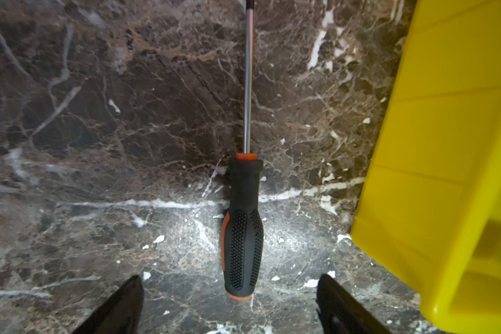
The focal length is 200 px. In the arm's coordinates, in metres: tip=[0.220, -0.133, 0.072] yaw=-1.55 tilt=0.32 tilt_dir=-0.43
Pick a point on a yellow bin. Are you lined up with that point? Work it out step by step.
Yellow bin: pixel (442, 154)
Going straight down, the gripper lands at: (218, 236)
Error right in the picture ≈ 0.124 m
Error up in the picture ≈ 0.055 m
Picture right, in the arm's axes = (cos(yaw), sin(yaw)) = (cos(-1.55), sin(-1.55)) = (0.021, -1.000)
Picture up, in the arm's axes = (-sin(yaw), cos(yaw)) = (1.000, 0.021)
Move = error right × picture right + error up × picture up = 0.124 × (0.021, -1.000) + 0.055 × (1.000, 0.021) = (0.058, -0.123) m
New position = tip + move = (0.220, -0.133) + (0.058, -0.123) = (0.278, -0.256) m
Distance to move = √(0.058² + (-0.123)²) = 0.136 m
Lined up (within 0.02 m)? 0.136 ≥ 0.02, so no
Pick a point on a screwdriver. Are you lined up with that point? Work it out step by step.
Screwdriver: pixel (242, 227)
Going straight down, the gripper lands at: (218, 236)
Error right in the picture ≈ 0.016 m
Error up in the picture ≈ 0.011 m
Picture right, in the arm's axes = (cos(yaw), sin(yaw)) = (cos(-1.55), sin(-1.55)) = (0.021, -1.000)
Picture up, in the arm's axes = (-sin(yaw), cos(yaw)) = (1.000, 0.021)
Move = error right × picture right + error up × picture up = 0.016 × (0.021, -1.000) + 0.011 × (1.000, 0.021) = (0.011, -0.016) m
New position = tip + move = (0.220, -0.133) + (0.011, -0.016) = (0.231, -0.149) m
Distance to move = √(0.011² + (-0.016)²) = 0.019 m
Lined up (within 0.02 m)? 0.019 < 0.02, so yes
